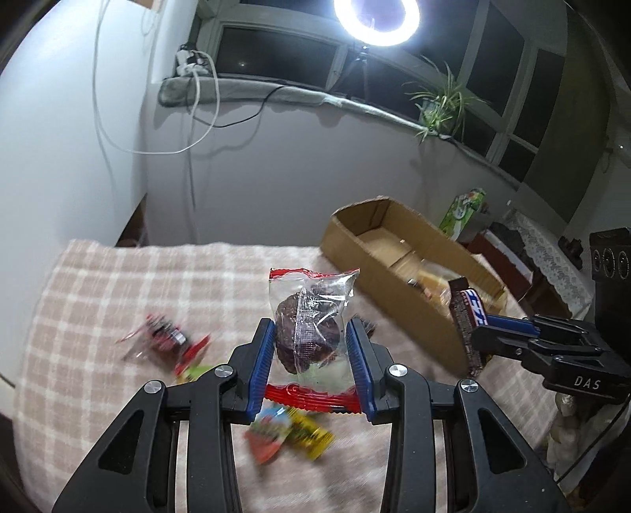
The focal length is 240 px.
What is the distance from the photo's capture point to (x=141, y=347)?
171 millimetres

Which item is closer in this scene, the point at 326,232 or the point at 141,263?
the point at 141,263

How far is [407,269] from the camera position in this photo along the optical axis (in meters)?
0.35

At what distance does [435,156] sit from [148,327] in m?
0.88

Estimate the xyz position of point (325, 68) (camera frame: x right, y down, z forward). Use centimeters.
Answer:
(8.1, -107.9, 102.9)

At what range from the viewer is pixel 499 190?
0.87 metres

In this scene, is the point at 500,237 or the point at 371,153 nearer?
the point at 371,153

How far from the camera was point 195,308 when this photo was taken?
22.0 cm

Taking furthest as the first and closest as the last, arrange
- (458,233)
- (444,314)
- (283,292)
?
1. (458,233)
2. (444,314)
3. (283,292)

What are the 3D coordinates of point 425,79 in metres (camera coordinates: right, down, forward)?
(0.721, -1.153, 1.074)

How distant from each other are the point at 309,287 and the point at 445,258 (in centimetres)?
31.5

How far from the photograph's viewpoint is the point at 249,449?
0.14 m

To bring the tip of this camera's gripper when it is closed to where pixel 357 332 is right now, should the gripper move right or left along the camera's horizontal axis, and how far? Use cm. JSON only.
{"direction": "right", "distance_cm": 2.0}

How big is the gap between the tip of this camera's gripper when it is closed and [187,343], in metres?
0.11

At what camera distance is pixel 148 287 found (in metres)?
0.22

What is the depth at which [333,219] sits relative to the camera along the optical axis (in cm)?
29.2

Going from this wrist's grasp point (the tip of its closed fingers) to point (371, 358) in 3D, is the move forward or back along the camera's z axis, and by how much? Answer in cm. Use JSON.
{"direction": "back", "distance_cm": 4.9}

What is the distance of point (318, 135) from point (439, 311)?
0.55 meters

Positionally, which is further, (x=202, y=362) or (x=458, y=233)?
(x=458, y=233)

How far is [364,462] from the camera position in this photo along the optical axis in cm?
14.5

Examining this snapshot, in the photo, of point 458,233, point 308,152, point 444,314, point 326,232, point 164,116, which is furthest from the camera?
point 458,233

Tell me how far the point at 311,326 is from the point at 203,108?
23.27 inches

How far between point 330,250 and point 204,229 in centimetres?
53.3

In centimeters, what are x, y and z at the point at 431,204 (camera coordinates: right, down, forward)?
(47.0, -22.5, 84.4)

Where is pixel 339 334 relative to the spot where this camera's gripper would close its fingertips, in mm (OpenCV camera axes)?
(14, -1, -22)

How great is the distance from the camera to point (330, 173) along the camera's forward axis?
0.68m

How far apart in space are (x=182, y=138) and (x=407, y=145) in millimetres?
649
